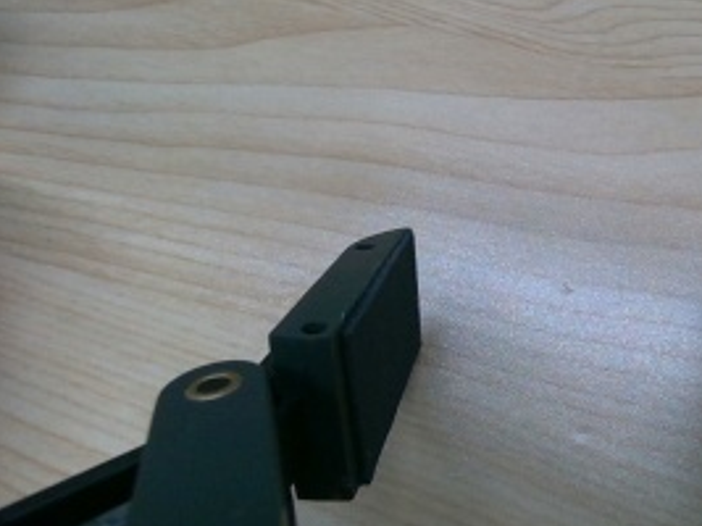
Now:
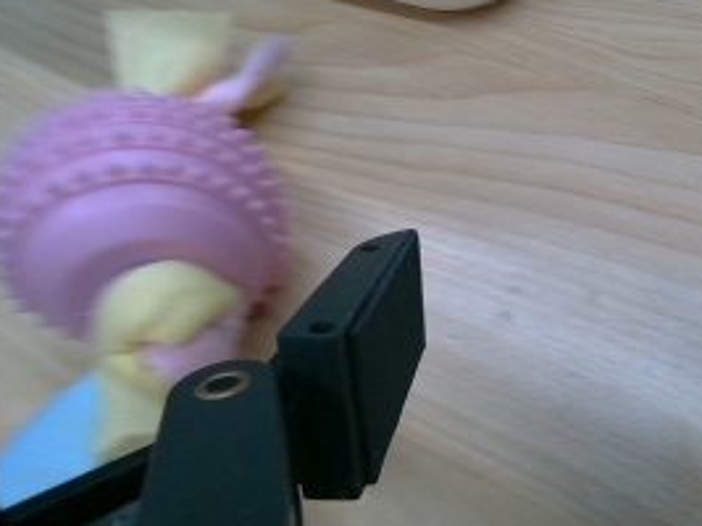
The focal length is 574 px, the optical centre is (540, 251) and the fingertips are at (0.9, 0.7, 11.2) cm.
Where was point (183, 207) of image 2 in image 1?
out of view
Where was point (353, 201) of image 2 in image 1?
[68, 197]
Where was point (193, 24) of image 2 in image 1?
out of view
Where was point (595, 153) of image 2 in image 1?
[403, 108]
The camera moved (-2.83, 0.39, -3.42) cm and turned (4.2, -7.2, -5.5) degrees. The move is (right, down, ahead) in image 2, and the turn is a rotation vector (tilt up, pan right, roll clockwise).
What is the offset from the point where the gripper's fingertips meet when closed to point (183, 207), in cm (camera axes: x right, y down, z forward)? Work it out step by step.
Match in image 1: out of view, so can't triangulate
Depth ~ 11.0 cm
Right of the camera = (x - centre x) * depth / focal length = (183 - 540) * 11.0 / 574 = -6.8 cm
Down from the camera = (y - centre y) * depth / focal length = (207 - 251) * 11.0 / 574 = -0.8 cm
From the fingertips = (right, down, depth) - fingertips = (-6.8, -0.8, 11.0) - (0.9, 0.7, 11.2) = (-7.7, -1.5, -0.2) cm
Is that point where the fingertips would close? no
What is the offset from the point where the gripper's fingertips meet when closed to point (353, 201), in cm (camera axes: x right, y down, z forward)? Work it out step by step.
Match in image 1: (68, 197)
Lens distortion: small
With the camera's turn undone = (68, 197) rotated by (-4.2, 7.2, 5.5) degrees = (185, 205)
Shift in x = 185 - 353 = -168 px
Pixels from centre = 185 - 540 = -355 px
Depth = (focal length * move right - pixels from centre * move ahead) / shift = (574 * (-2.83) - (-355) * (-3.42)) / (-168) = (-1624.42 - 1214.1) / (-168) = -2838.52 / (-168) = 16.9 cm
Right of the camera = (x - centre x) * depth / focal length = (353 - 540) * 16.9 / 574 = -5.5 cm
Down from the camera = (y - centre y) * depth / focal length = (201 - 251) * 16.9 / 574 = -1.5 cm
From the fingertips = (right, down, depth) - fingertips = (-5.5, -1.5, 16.9) - (0.9, 0.7, 11.2) = (-6.4, -2.2, 5.7) cm
Is that point where the fingertips would close? no
